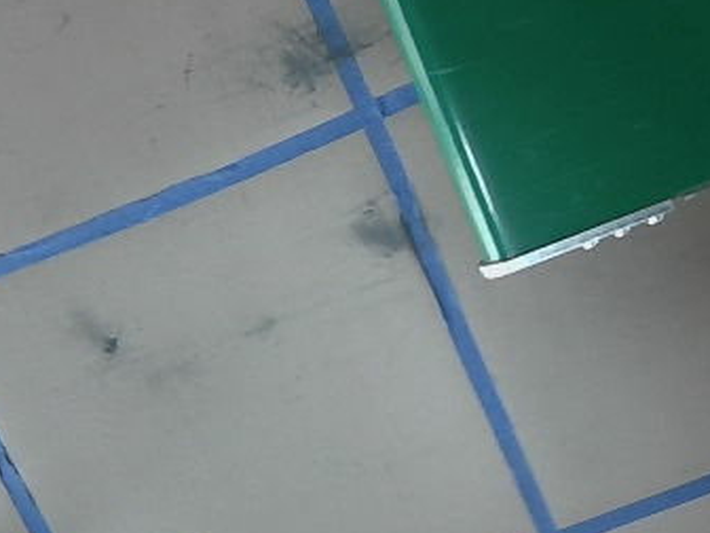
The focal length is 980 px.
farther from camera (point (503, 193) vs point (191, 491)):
Point (191, 491)
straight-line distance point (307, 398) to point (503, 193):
6 inches
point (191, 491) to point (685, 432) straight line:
9 inches
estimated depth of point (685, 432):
18 inches
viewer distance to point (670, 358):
18 inches
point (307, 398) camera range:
18 inches
